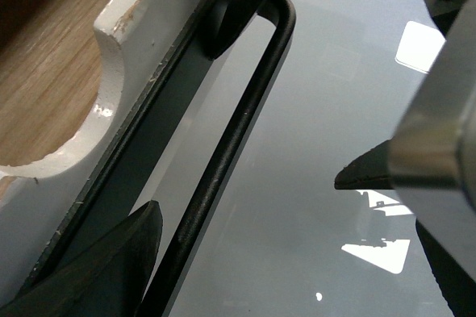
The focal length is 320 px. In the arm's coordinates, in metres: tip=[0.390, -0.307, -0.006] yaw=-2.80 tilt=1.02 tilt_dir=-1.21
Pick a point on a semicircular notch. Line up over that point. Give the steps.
Semicircular notch: pixel (103, 106)
Where the gripper would land: (271, 276)
Error right in the picture ≈ -0.053 m
Error up in the picture ≈ 0.024 m
Picture right, in the arm's axes = (cos(yaw), sin(yaw)) = (cos(-2.80), sin(-2.80)) = (-0.942, -0.335)
Picture up, in the arm's axes = (-sin(yaw), cos(yaw)) = (0.335, -0.942)
Move = error right * picture right + error up * picture up = -0.053 * (-0.942, -0.335) + 0.024 * (0.335, -0.942) = (0.058, -0.005) m
Target = tip + move = (0.390, -0.307) + (0.058, -0.005) = (0.448, -0.312) m
Length of the move = sqrt(0.058^2 + (-0.005)^2) = 0.058 m
Lined up already (within 0.02 m)? 0.058 >= 0.02, so no
